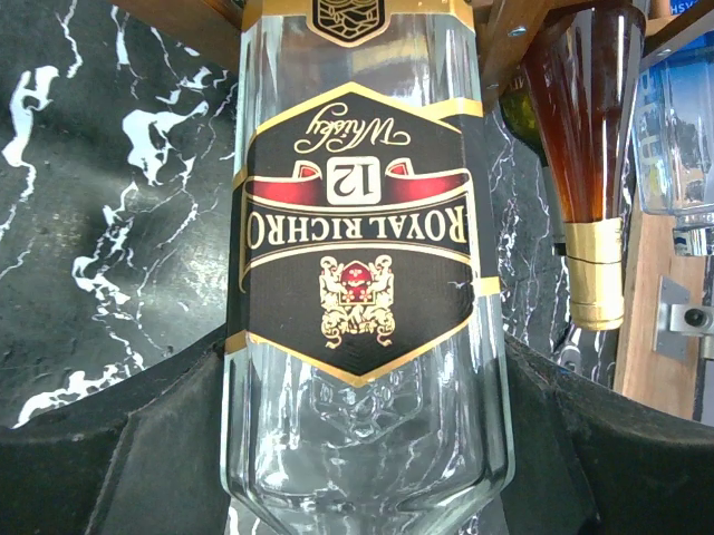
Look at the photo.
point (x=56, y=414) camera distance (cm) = 8
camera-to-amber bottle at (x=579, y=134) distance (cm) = 25
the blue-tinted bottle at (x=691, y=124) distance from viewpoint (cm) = 33
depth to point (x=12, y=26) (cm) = 23
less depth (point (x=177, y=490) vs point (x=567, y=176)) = point (x=177, y=490)
